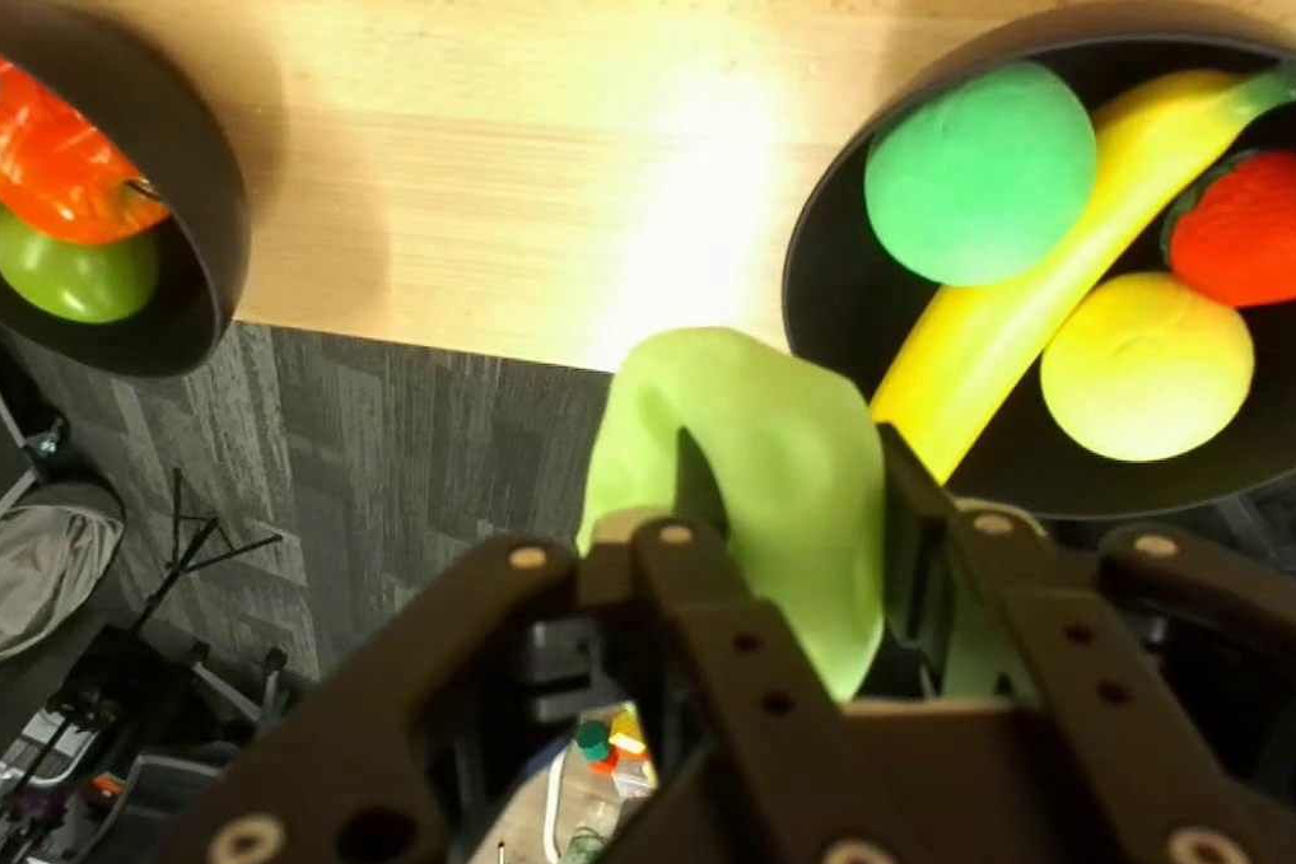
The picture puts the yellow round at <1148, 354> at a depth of 286 mm.
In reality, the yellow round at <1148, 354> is 58 mm wide.
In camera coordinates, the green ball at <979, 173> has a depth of 250 mm.
